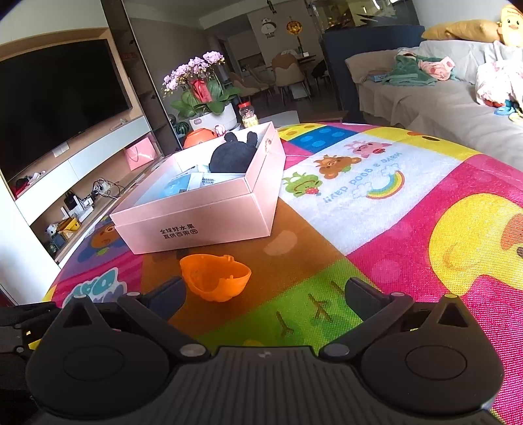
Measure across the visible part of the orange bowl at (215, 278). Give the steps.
Physical size ~ 3.9 cm
Opposite edges: (214, 302), (216, 255)
Apparent size = sqrt((216 - 214)**2 + (302 - 255)**2) = 47 px
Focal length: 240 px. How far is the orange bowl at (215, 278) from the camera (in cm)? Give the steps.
Depth = focal length * physical size / apparent size = 240 * 3.9 / 47 = 19.9 cm
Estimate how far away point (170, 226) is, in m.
0.256
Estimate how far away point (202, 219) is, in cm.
24.2
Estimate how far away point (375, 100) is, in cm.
124.1
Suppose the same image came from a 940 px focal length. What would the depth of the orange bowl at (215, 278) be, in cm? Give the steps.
Depth = focal length * physical size / apparent size = 940 * 3.9 / 47 = 78.0 cm
